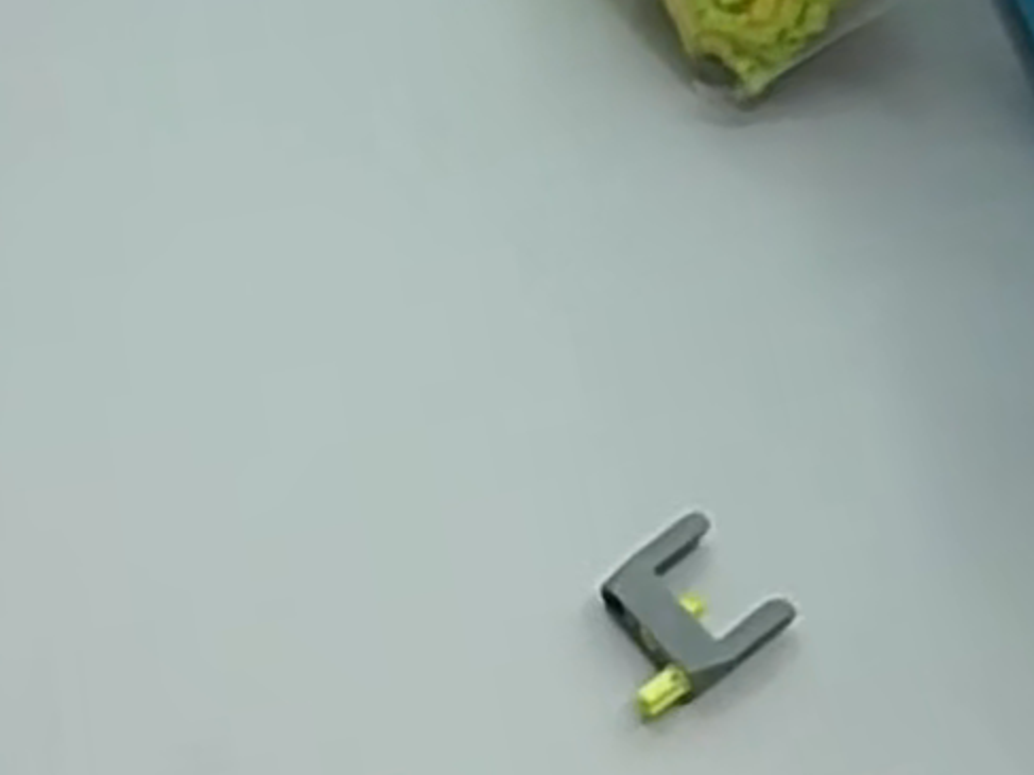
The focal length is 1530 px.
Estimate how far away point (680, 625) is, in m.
0.324
